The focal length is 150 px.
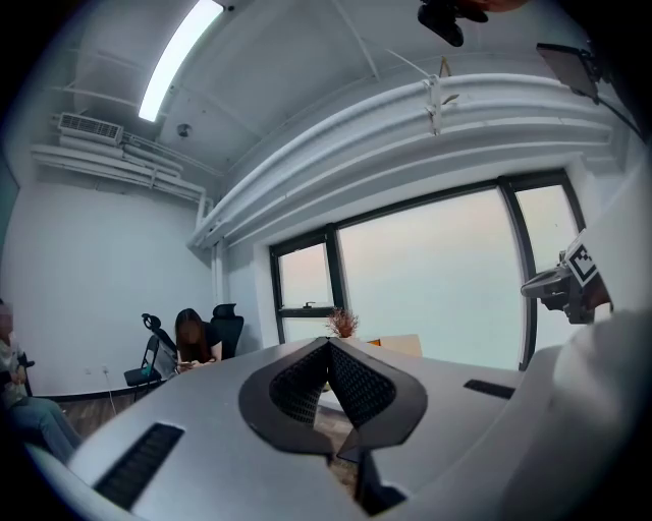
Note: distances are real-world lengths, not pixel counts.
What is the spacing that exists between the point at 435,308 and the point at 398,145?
4.279ft

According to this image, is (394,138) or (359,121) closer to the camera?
(359,121)

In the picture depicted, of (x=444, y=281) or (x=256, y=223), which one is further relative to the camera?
(x=256, y=223)

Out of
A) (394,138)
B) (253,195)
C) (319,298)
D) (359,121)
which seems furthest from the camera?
(319,298)

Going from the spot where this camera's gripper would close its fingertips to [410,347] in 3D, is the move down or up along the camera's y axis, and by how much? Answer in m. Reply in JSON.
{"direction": "down", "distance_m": 0.487}

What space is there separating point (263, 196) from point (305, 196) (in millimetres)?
393

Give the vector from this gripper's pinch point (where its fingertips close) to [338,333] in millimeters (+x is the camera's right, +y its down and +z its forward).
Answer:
(73, 413, 846)

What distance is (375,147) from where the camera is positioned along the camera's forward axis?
2.799 ft

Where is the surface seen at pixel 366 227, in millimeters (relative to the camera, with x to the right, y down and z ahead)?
(388, -342, 1452)

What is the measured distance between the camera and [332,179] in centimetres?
122.2

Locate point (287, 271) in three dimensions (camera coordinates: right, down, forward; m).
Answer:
(-0.484, 0.110, 1.897)

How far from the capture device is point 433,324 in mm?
1107

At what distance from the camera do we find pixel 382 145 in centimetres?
83.6

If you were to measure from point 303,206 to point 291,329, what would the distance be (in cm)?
146.7

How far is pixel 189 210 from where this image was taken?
77.21 inches

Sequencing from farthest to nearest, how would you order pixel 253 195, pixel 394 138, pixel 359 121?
1. pixel 253 195
2. pixel 394 138
3. pixel 359 121

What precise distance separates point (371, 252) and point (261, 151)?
1907 mm

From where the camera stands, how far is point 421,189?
1.056m

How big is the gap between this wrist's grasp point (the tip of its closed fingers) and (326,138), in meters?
0.995

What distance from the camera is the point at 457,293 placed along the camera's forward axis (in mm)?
1025

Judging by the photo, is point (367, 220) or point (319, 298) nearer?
point (367, 220)

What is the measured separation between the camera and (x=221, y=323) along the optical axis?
4.774 feet

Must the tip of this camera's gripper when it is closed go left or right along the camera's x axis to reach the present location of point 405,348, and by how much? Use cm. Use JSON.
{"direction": "right", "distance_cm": 48.5}

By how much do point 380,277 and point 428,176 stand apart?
913 mm

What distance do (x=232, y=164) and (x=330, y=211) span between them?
2049 millimetres

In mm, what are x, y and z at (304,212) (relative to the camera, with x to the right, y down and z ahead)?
(-212, -481, 1418)

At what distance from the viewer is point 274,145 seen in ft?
5.104
